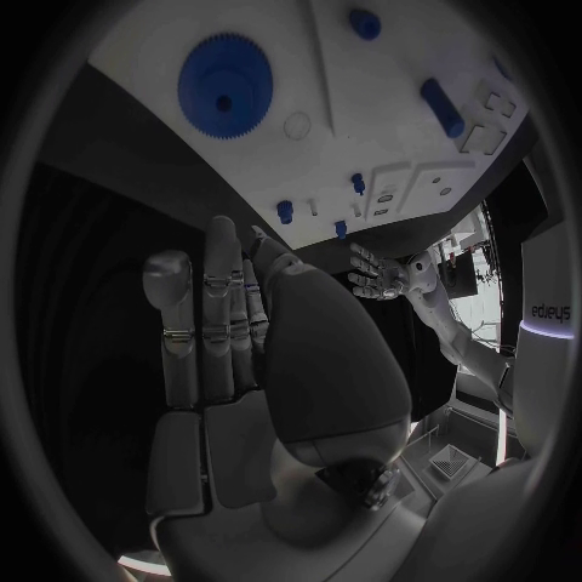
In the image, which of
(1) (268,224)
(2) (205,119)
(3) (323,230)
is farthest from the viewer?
(3) (323,230)

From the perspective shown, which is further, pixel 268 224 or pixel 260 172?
pixel 268 224

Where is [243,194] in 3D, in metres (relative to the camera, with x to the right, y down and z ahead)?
(-0.051, -0.091, 0.176)

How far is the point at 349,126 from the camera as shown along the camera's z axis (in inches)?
4.10

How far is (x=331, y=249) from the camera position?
0.40 metres

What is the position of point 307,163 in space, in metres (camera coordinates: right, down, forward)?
(0.022, -0.106, 0.149)

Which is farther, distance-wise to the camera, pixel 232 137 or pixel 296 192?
pixel 296 192

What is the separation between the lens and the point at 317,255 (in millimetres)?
428

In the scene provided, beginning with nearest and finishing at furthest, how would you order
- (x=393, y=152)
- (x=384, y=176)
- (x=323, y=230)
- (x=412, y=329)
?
(x=393, y=152)
(x=384, y=176)
(x=323, y=230)
(x=412, y=329)

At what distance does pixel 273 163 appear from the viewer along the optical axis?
0.469 feet

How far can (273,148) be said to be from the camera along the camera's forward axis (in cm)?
12.7

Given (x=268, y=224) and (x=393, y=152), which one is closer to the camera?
(x=393, y=152)

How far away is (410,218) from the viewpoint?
0.914ft

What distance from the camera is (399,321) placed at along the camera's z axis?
1102 mm

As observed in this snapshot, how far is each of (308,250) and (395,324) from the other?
1097 mm

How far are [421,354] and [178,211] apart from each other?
152.9 cm

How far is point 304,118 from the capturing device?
103 millimetres

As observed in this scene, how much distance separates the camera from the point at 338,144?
0.422 feet

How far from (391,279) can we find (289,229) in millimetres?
274

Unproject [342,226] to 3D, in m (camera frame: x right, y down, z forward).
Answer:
(0.099, -0.091, 0.269)

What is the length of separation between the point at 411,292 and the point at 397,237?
133 mm

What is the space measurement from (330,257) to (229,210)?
335 mm

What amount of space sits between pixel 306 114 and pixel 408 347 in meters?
1.41
